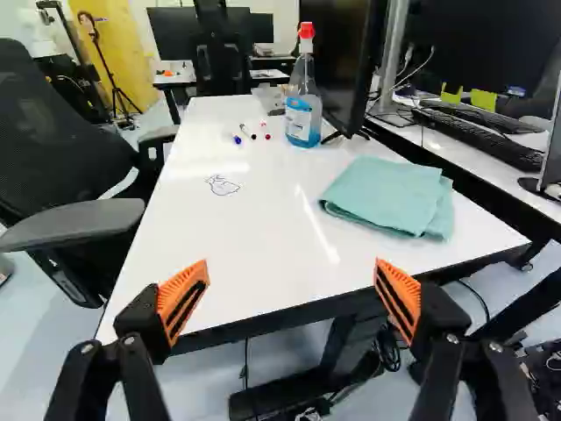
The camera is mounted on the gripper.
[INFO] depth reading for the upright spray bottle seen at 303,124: 55 centimeters
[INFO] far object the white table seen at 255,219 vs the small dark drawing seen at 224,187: The small dark drawing
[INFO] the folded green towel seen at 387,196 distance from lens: 38 centimeters
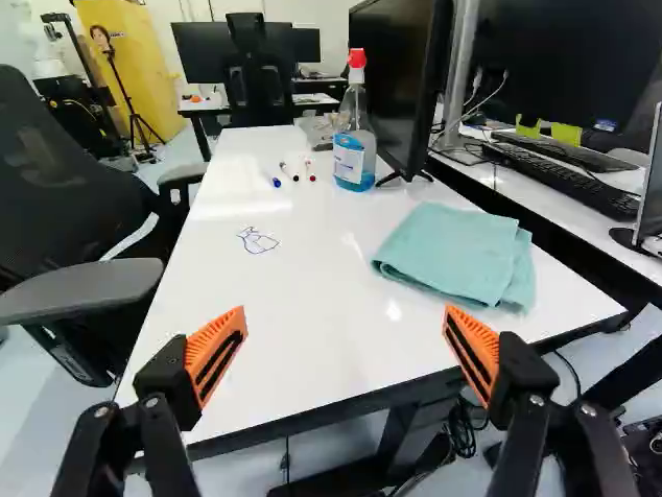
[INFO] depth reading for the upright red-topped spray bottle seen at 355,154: 55 centimeters
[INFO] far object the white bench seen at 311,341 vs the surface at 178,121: The surface at 178,121
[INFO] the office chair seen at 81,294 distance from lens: 32 centimeters
